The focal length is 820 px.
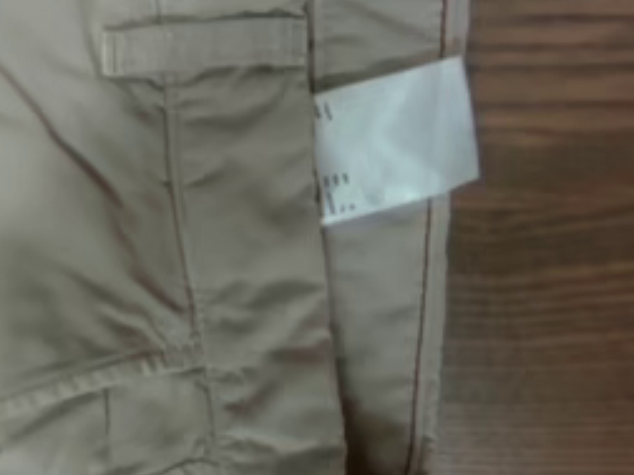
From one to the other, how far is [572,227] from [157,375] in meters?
0.125

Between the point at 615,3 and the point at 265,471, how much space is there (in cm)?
15.7

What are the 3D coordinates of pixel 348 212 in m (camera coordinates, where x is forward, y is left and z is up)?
(0.245, -0.008, 0.007)

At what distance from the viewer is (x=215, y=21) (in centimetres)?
22.7

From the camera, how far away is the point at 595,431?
269 millimetres

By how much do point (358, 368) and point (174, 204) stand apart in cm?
7.4

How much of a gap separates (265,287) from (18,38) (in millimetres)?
104

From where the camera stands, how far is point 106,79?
9.11 inches

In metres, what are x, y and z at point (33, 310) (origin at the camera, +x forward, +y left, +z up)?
(0.250, 0.090, -0.024)

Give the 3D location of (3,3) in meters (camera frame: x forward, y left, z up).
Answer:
(0.224, 0.090, 0.068)

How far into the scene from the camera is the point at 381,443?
0.262m

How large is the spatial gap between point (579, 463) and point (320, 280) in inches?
3.86

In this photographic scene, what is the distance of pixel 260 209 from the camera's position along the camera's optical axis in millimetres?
243

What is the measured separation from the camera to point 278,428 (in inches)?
9.57

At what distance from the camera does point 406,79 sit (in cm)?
23.4

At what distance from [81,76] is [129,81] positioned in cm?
1.4

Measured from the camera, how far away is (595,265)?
252mm

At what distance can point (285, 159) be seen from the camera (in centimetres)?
24.0
